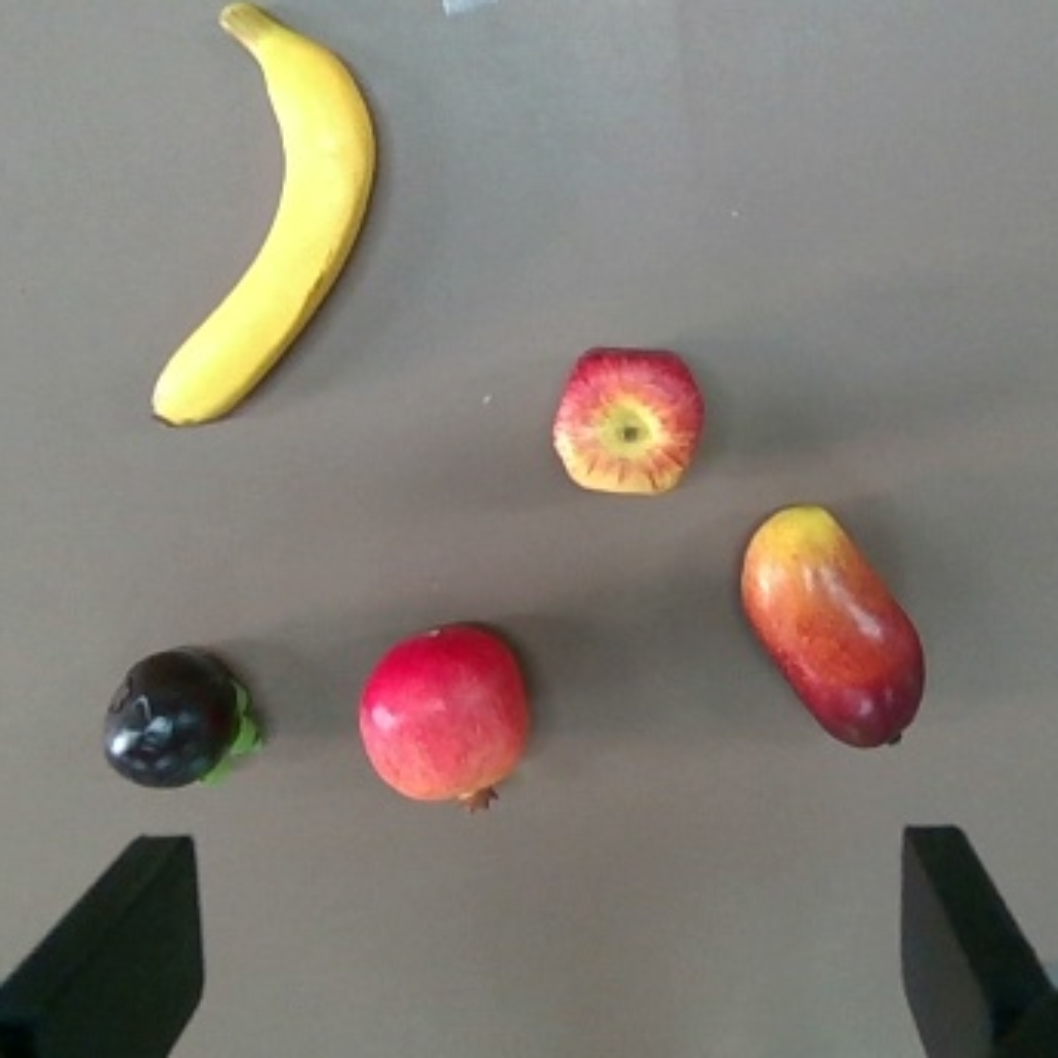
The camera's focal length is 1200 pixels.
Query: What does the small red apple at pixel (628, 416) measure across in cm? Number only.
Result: 6.3
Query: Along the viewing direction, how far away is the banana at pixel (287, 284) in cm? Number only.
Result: 52.2
